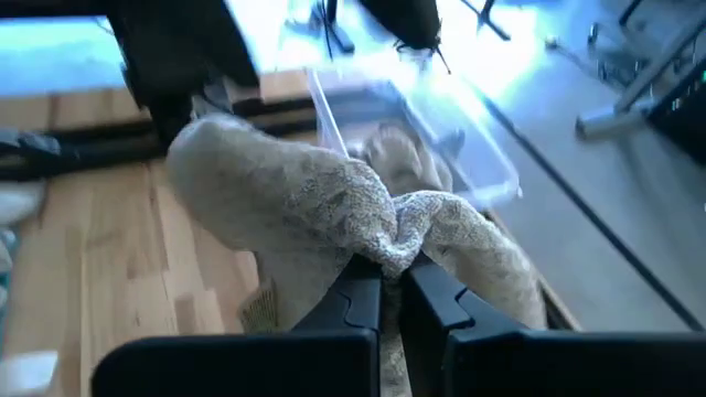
Q: Estimate depth: the point at column 153, row 122.
A: 0.484m
Q: Can you tell how far the point at column 602, row 302 is from the camera?
A: 1.492m
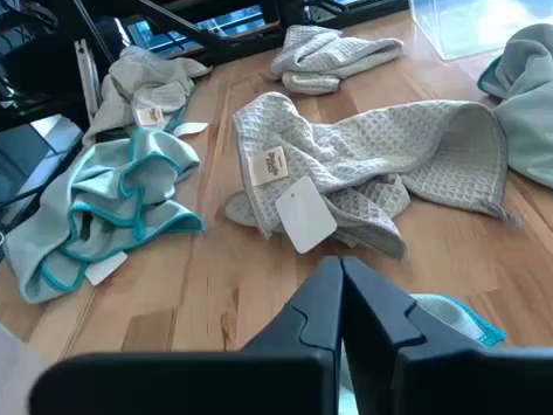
Q: Estimate depth: the point at column 6, row 232.
A: 0.436m
Q: Can you tell how far the point at column 500, row 291 is from the camera?
A: 0.217m
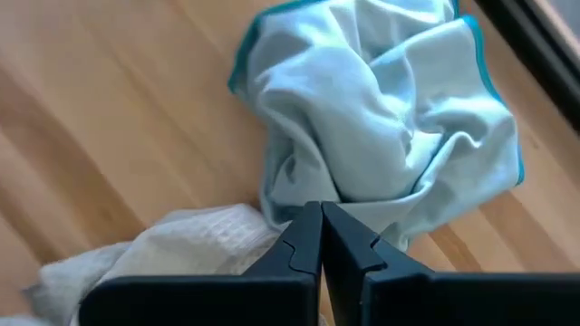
Q: Estimate depth: the point at column 316, row 252.
A: 0.067m
Q: Can you tell how far the point at column 518, row 154 is from the camera?
A: 0.220m
